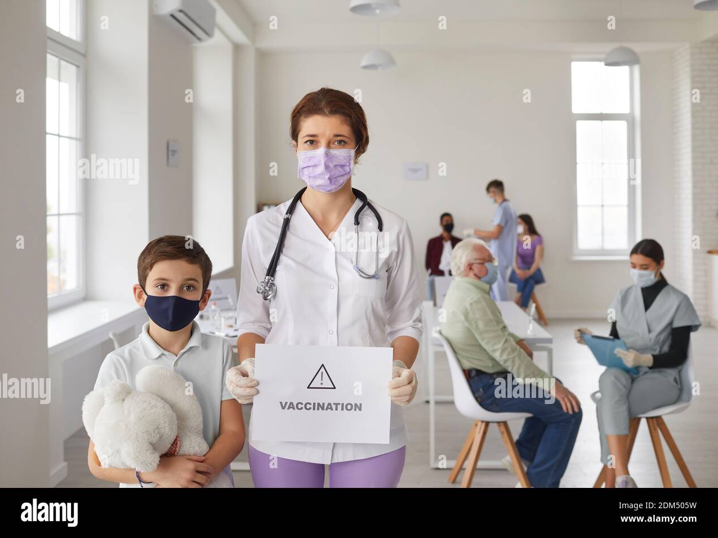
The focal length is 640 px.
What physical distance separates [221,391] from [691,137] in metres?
8.79

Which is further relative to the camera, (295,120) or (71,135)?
(71,135)

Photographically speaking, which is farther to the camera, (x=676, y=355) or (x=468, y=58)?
(x=468, y=58)

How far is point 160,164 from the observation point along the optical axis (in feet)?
17.6

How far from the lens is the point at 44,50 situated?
3150 millimetres

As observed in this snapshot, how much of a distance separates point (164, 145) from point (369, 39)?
437 centimetres

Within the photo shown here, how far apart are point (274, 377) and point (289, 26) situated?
26.8 feet

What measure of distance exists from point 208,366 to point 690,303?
8.28 ft

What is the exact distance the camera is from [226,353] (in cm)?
166

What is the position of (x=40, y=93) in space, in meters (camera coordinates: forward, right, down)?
(3.12, -1.55, -0.85)

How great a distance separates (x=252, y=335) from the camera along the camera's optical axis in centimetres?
163

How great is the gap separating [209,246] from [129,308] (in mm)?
3811

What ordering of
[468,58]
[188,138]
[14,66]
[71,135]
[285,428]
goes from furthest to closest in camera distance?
[468,58] → [188,138] → [71,135] → [14,66] → [285,428]

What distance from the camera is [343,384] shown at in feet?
4.81

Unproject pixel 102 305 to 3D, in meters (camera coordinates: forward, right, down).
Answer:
(4.84, -1.94, 0.27)

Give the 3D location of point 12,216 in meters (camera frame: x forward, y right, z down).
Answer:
(2.90, -1.57, -0.24)

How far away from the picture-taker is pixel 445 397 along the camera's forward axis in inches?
208

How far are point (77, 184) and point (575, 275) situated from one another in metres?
7.00

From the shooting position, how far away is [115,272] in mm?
5050

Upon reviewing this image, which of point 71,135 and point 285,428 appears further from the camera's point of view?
point 71,135

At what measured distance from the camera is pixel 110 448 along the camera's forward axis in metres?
1.37

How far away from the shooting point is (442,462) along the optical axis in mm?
3770

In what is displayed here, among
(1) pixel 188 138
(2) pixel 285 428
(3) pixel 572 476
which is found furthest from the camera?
(1) pixel 188 138
